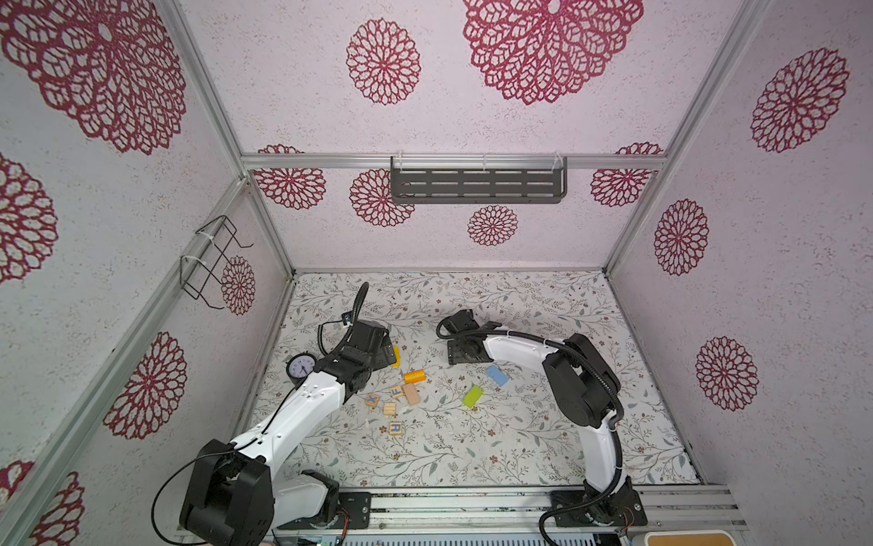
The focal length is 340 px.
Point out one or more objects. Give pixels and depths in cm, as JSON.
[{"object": "lime green wood block", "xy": [470, 400], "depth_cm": 92.0}]
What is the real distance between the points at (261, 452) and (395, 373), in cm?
55.4
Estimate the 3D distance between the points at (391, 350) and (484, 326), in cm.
22.5
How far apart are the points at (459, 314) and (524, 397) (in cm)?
32.0
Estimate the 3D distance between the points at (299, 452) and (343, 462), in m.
0.11
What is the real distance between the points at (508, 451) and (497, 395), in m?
0.15
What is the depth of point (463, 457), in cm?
83.0
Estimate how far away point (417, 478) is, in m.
0.80
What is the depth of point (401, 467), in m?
0.82
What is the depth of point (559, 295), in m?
1.18
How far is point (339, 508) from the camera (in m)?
0.75
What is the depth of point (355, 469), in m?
0.81
